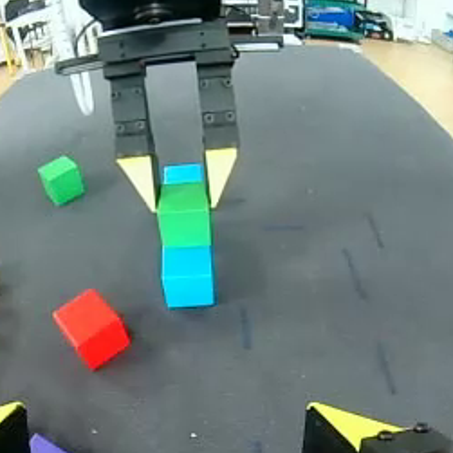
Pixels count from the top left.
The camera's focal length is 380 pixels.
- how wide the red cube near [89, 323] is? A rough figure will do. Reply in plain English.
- My estimate is 3 cm.
